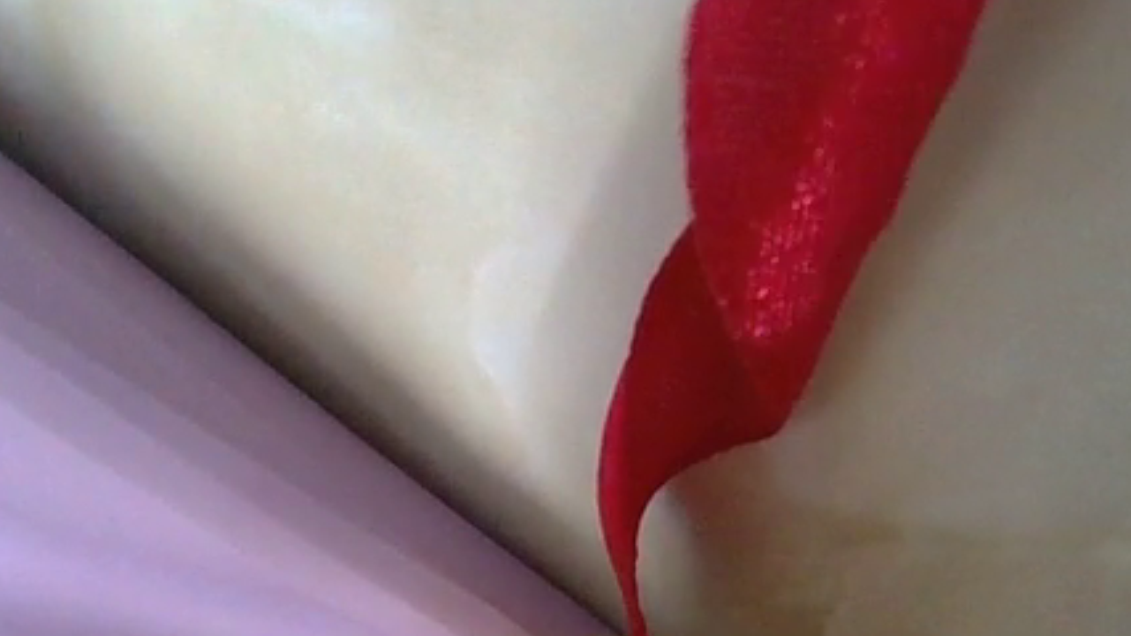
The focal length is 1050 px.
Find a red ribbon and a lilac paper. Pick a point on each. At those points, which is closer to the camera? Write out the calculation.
Red ribbon: pixel (843, 1), depth: about 5.5 cm
Lilac paper: pixel (125, 584), depth: about 11.4 cm
Comparison: 5.5 < 11.4
Closer: red ribbon
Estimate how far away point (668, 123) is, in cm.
6.8
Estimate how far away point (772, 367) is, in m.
0.069
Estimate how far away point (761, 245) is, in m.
0.063
